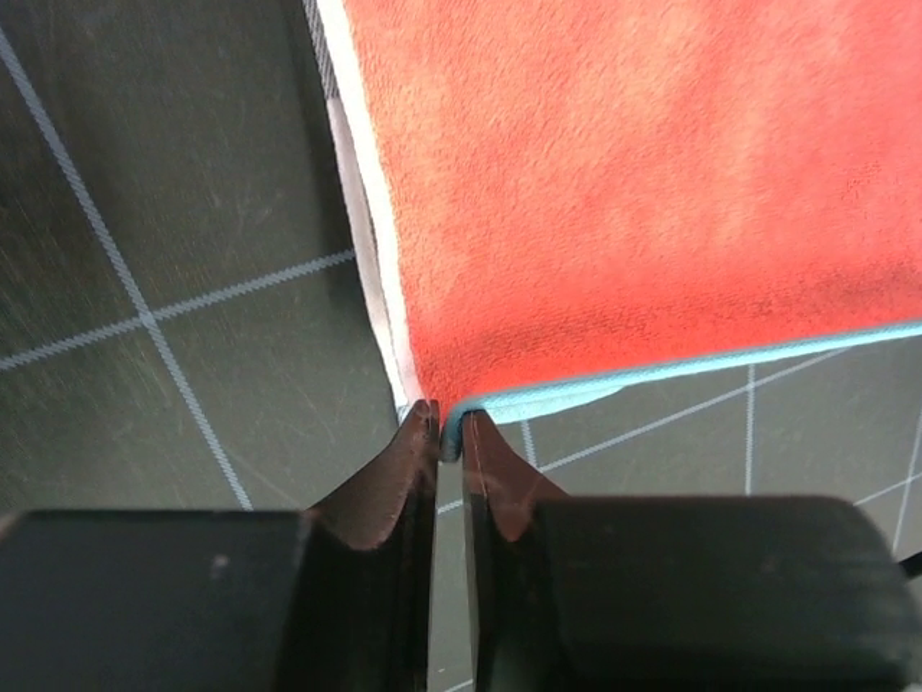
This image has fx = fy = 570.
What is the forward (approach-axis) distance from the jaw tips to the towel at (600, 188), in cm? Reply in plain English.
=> The approach-axis offset between the TCP and the towel at (600, 188) is 6.7 cm.
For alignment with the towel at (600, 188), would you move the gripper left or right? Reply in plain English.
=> For alignment with the towel at (600, 188), the direction of travel is right.
